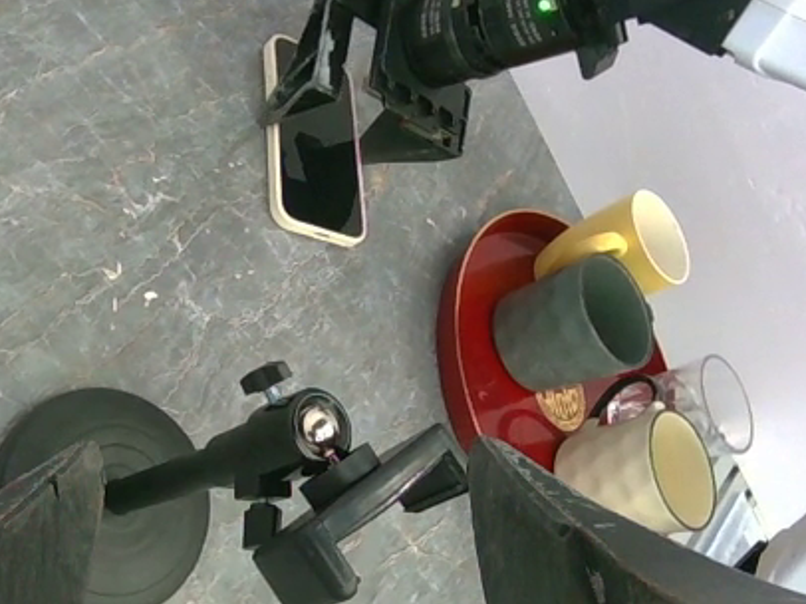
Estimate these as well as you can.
Set the gripper width for the dark green cup located at <574, 324>: how wide is it? Reply in plain English. Answer: About 80 millimeters across.
How long would the dark green cup located at <574, 324> be if I held it up to a ruler? Reply in plain English. Answer: I make the dark green cup located at <574, 324> about 114 millimeters.
From this vantage point, how far off is the beige cup located at <646, 467>? Reply in plain English. Answer: About 538 millimeters from the camera.
Work out how far the phone stand located at <292, 442> is from the camera's viewpoint. Reply in plain English. Answer: Roughly 246 millimeters.
